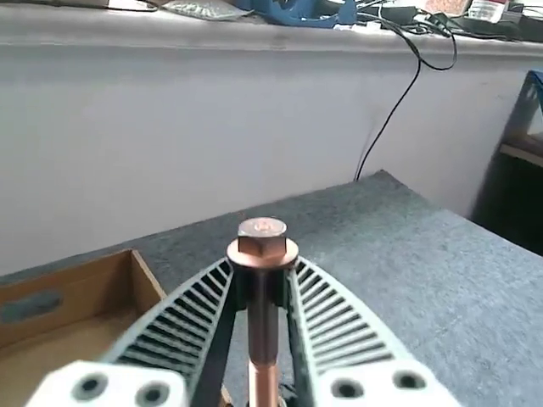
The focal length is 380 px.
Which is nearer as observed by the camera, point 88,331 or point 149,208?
point 88,331

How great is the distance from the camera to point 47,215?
408mm

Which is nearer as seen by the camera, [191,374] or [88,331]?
[191,374]

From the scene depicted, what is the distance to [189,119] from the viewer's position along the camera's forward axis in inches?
17.88

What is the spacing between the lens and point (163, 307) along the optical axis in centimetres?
9.8

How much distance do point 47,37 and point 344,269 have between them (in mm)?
385

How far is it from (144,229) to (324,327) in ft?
1.404

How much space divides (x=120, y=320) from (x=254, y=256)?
0.968ft

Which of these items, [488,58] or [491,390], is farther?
[488,58]

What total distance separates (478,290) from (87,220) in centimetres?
47.2

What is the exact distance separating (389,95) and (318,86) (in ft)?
0.561

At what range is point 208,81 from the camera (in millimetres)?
444

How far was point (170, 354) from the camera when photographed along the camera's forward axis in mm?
85

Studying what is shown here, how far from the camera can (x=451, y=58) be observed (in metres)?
0.700

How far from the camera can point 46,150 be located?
1.235ft

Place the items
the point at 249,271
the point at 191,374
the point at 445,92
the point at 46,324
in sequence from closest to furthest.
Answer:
the point at 191,374
the point at 249,271
the point at 46,324
the point at 445,92

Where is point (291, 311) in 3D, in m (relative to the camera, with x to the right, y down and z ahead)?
(0.007, 0.028, 0.097)

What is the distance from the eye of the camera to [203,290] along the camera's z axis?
0.107 metres

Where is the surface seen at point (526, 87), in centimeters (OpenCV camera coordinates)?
(63.2, -26.8, 93.2)

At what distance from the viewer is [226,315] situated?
10.4 cm

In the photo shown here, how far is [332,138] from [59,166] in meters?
0.396

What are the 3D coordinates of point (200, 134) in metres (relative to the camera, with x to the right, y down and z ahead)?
(-0.079, -0.079, 0.473)

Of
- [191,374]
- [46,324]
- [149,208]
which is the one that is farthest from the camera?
[149,208]
